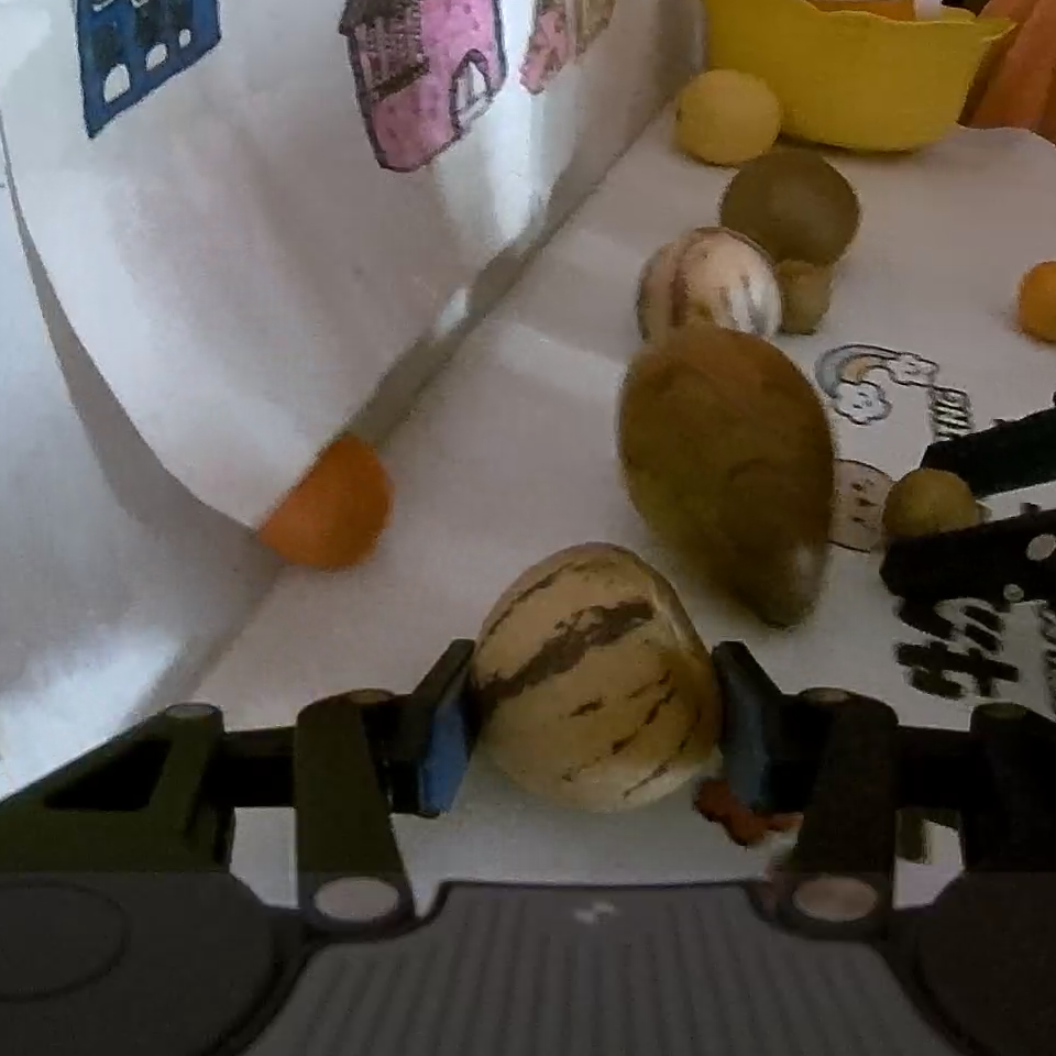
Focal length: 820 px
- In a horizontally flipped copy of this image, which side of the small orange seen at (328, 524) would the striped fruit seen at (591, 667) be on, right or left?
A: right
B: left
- B: left
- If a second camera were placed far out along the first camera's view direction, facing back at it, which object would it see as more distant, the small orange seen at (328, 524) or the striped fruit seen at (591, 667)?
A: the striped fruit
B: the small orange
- A: the striped fruit
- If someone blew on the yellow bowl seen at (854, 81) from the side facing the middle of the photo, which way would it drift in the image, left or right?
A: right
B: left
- A: right
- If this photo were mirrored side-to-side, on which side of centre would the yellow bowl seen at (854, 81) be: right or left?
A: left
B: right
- A: left
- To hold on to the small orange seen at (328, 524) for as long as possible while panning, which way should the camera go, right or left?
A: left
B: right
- A: left
